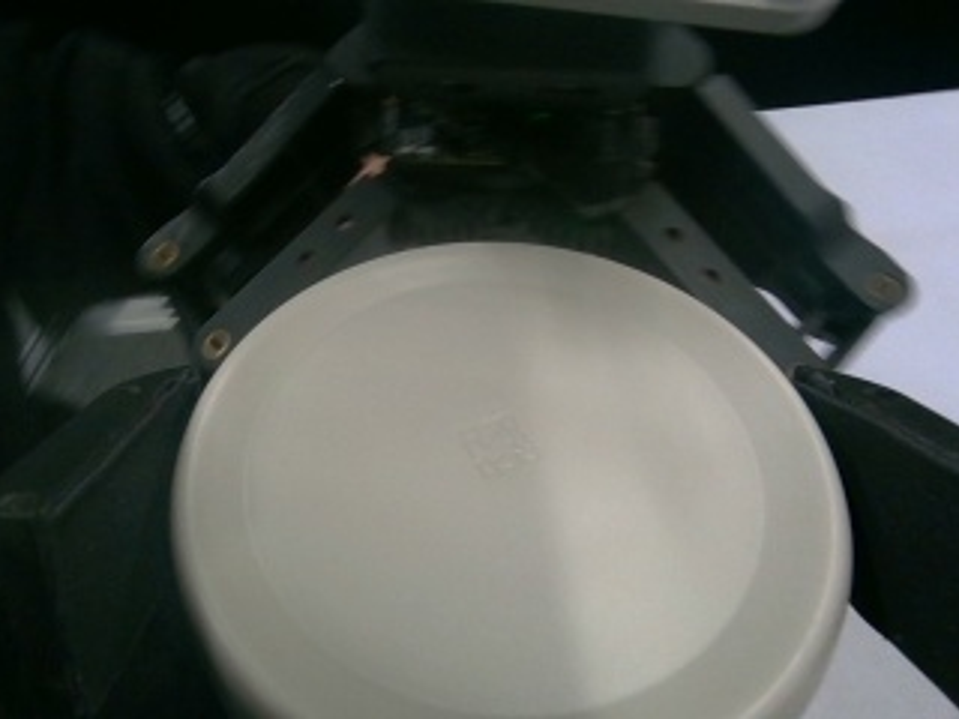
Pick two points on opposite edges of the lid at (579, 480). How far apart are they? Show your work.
Actual size ≈ 7.4 cm
Opposite edges: (178, 480), (837, 480)
Size in the image = 837 - 178 = 659 px
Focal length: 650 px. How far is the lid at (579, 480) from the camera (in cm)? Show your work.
Distance from the camera = focal length * actual size / size in the image = 650 * 7.4 / 659 = 7.3 cm
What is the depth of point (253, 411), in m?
0.079
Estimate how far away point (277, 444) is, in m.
0.077
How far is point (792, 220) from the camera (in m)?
0.110
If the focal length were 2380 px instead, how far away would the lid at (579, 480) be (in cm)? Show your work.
Distance from the camera = focal length * actual size / size in the image = 2380 * 7.4 / 659 = 26.7 cm
